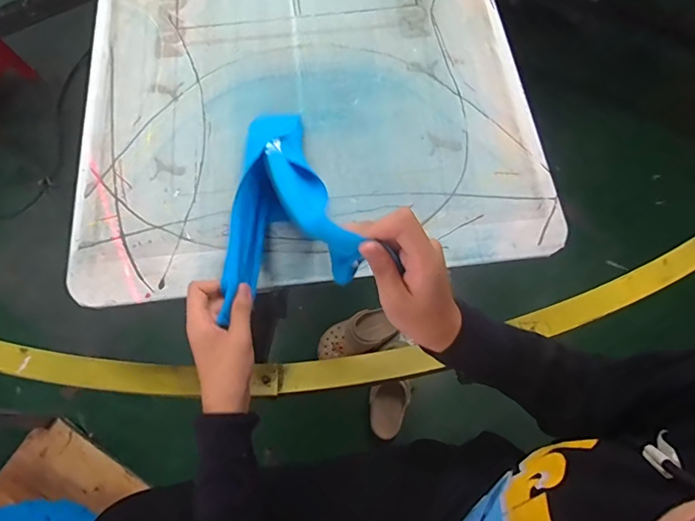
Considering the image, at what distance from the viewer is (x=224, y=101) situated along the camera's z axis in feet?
2.082

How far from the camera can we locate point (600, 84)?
1.704 meters

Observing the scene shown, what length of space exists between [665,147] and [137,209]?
1638mm

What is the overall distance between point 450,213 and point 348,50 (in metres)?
0.291

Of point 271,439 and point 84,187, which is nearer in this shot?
point 84,187

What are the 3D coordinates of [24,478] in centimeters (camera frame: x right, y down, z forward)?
(-76.2, 51.4, 108.9)

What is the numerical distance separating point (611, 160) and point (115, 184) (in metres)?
1.556

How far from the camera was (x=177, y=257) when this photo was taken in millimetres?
549

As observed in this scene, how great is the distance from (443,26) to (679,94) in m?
1.312

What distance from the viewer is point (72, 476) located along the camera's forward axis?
1.087 m

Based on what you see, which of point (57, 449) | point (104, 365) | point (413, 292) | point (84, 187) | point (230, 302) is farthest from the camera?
point (57, 449)

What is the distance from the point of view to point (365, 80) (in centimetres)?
64.4

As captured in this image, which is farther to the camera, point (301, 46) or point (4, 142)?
point (4, 142)

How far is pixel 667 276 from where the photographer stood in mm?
675

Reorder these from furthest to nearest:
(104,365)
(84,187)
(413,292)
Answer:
(104,365), (84,187), (413,292)

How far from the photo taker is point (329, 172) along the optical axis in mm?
586

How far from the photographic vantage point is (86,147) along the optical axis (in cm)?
61.2

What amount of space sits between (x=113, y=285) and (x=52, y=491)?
861mm

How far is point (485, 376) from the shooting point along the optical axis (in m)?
0.426

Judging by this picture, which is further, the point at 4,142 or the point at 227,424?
the point at 4,142

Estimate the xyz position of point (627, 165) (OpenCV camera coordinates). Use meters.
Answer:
(0.936, -0.317, 1.544)

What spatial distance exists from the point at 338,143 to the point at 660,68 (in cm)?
147.4

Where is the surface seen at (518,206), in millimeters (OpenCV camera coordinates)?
(211, -66, 571)
